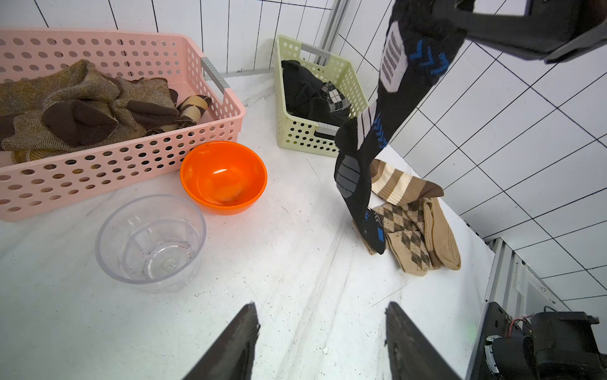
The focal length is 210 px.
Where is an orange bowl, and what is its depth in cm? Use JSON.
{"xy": [224, 173], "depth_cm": 33.5}
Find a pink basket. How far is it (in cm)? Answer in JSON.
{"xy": [165, 57], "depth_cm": 38.4}
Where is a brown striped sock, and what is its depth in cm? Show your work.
Position in the image: (399, 187)
Edge pixels: (396, 204), (409, 174)
Apparent size = sqrt((409 - 396)^2 + (204 - 174)^2) = 33 px
Physical size ≈ 7.0 cm
Distance from the camera = focal length * physical size / apparent size = 210 * 7.0 / 33 = 44.5 cm
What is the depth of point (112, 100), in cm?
27.4
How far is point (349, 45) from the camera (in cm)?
64.5
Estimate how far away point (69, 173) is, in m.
0.23
